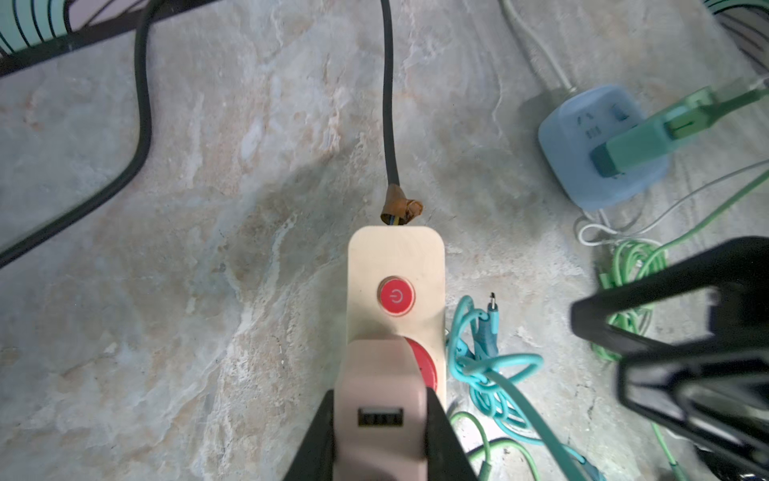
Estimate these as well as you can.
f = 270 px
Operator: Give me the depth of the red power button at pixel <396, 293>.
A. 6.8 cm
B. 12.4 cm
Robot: B. 12.4 cm
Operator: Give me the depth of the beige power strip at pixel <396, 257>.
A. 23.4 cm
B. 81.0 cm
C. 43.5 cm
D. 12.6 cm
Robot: D. 12.6 cm
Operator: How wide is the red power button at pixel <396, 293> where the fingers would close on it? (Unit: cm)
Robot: 1.6 cm
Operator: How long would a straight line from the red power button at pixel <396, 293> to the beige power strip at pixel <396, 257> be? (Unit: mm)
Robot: 15 mm
